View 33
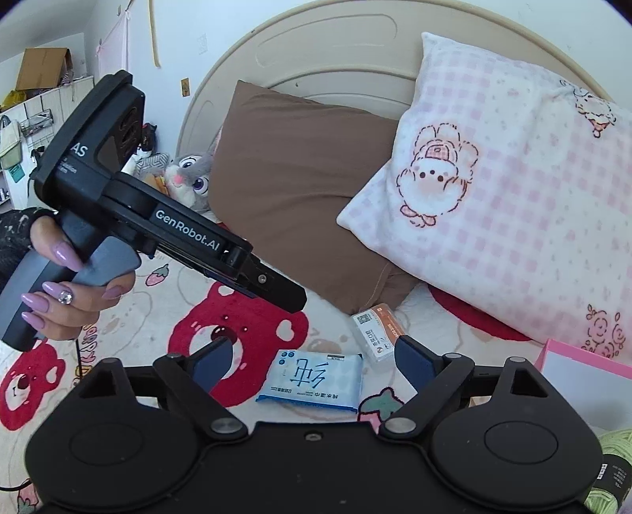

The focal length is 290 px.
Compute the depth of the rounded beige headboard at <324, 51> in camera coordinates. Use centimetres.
52.4 centimeters

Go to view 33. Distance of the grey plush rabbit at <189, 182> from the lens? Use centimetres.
79.1 centimeters

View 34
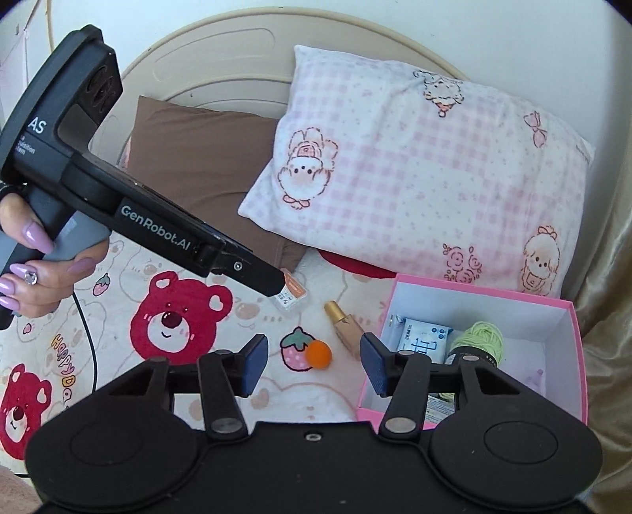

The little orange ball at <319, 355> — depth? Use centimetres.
42.4 centimeters

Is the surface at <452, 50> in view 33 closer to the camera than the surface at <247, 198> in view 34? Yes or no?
Yes

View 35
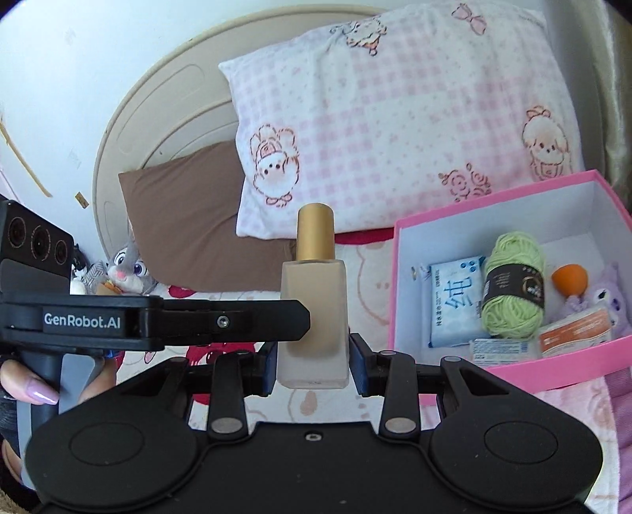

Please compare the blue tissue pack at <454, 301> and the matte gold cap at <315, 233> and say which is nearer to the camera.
The matte gold cap

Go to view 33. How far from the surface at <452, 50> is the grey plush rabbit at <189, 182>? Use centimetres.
75.3 centimeters

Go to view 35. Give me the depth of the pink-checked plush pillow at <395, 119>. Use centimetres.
41.3 centimeters

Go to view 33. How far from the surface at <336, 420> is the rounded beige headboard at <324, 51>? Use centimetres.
70.2 centimeters

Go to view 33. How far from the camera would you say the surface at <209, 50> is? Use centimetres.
82.4 centimeters

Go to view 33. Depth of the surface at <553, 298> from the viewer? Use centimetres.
28.4 centimeters

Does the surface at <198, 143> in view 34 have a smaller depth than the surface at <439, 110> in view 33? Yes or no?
No

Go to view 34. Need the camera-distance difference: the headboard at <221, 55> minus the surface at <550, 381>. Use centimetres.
24.2 centimeters

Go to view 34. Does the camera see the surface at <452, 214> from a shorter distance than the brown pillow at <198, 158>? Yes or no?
Yes

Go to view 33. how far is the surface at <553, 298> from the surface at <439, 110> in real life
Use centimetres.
30.0 centimeters

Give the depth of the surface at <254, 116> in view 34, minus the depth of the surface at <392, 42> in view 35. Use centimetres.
27.5 centimeters

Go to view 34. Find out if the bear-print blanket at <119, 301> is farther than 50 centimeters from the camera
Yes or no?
Yes

